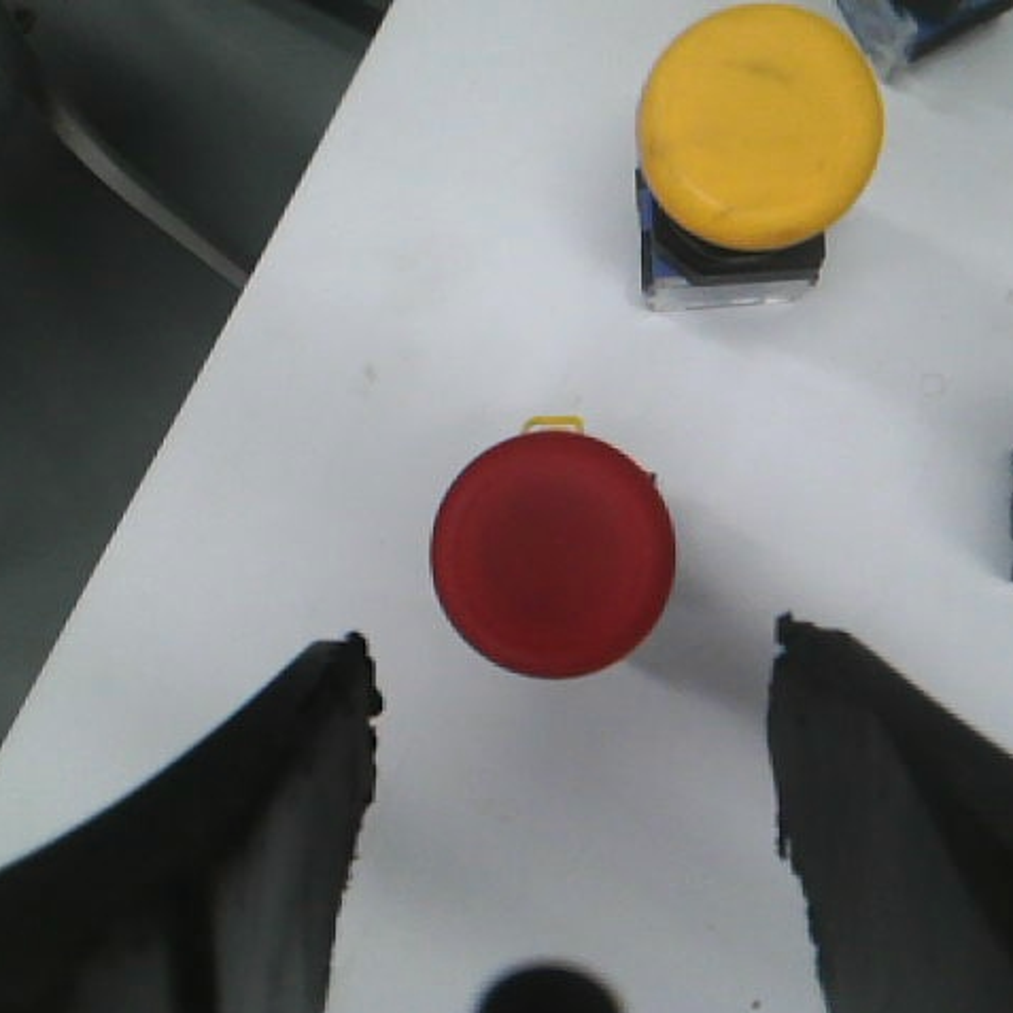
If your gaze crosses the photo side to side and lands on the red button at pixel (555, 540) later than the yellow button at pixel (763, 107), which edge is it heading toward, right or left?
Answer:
Left
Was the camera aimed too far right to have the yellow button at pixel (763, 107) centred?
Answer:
No
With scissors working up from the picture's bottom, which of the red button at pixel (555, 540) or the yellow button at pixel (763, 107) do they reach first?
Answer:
The red button
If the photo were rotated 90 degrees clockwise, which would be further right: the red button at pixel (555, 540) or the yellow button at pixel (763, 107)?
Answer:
The yellow button
